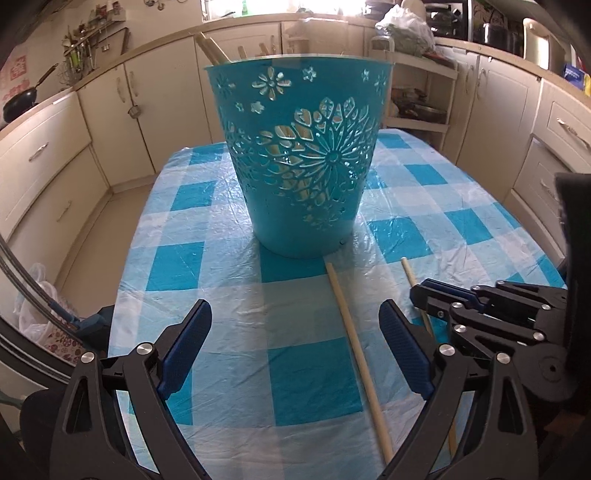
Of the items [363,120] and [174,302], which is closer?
[363,120]

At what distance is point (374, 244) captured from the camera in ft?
0.678

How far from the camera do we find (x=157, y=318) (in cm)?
15.6

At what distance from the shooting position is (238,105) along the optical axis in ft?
0.341

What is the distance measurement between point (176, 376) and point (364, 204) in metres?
0.239

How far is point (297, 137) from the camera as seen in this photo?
0.111 metres

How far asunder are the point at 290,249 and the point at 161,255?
0.132m

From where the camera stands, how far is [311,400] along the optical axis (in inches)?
4.61

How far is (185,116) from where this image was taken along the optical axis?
2.866 ft

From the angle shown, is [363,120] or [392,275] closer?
[363,120]

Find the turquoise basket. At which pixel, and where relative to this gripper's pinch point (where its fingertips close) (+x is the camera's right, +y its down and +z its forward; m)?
[299, 163], offset (0.004, -0.078, -0.007)

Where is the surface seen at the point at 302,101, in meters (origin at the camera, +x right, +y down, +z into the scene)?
(0.004, -0.066, 0.094)

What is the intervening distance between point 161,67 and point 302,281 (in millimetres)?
1102

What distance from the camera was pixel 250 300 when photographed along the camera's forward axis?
17.2 centimetres

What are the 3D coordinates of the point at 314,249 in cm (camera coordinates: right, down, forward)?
(1.7, 0.8, 19.0)

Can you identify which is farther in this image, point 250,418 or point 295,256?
point 295,256

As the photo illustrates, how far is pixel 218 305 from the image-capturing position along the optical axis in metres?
0.168

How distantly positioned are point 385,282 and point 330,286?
0.047m
